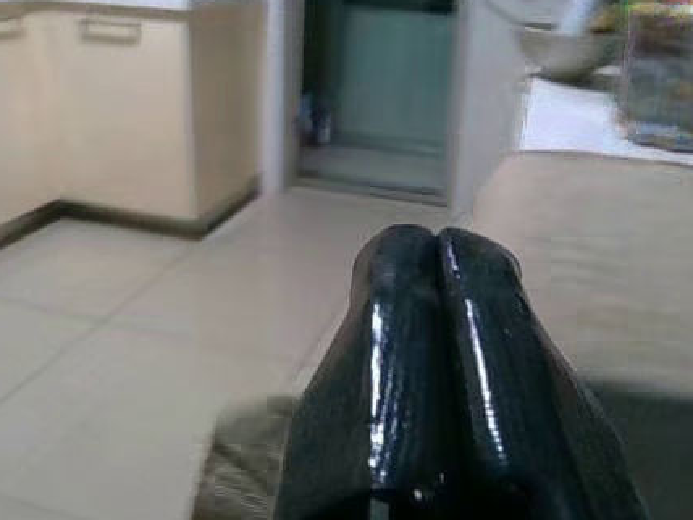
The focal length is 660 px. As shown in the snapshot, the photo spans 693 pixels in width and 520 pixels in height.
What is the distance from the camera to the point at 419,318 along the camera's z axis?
73 millimetres

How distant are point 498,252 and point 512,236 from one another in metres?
0.28

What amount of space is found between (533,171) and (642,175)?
0.276 feet

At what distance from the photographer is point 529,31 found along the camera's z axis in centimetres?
83.1

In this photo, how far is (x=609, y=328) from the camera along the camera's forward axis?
0.897ft

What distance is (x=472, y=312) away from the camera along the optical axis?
73 millimetres

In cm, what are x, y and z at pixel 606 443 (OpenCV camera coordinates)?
(2.6, 1.8, 6.5)

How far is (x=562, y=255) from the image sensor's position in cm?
33.6

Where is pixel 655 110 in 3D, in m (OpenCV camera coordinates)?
(0.299, -0.144, 0.607)

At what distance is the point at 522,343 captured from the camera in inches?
2.70

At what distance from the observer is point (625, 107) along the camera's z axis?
0.62m

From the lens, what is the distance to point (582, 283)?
1.012ft

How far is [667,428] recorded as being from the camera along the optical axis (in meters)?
0.24

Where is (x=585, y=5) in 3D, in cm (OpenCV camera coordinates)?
(31.3, -33.2, 81.4)
